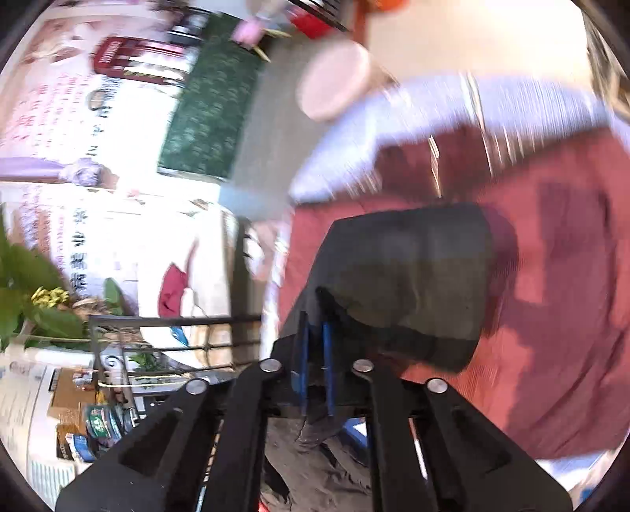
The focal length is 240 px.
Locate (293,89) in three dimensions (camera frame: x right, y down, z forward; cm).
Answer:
(-15.3, -124.0, 151.5)

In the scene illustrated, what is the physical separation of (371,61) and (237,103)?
195.2cm

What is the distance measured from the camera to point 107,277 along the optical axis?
1.75 meters

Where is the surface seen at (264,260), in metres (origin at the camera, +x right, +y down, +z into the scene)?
(-0.219, 0.028, 1.063)

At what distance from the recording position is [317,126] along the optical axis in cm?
127.9

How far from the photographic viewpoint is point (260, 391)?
0.06 metres

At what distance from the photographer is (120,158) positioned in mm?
1618

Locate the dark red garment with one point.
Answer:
(551, 256)

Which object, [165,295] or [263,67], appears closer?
[165,295]

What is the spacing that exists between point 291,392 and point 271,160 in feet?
5.73

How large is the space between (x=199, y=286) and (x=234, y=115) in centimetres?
167.6

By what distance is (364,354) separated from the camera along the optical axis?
0.08 metres

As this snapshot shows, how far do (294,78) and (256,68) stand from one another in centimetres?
88.8

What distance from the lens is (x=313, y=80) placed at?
686mm

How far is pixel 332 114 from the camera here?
62.2 centimetres

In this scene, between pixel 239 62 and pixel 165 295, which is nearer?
pixel 165 295

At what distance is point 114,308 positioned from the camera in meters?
1.70
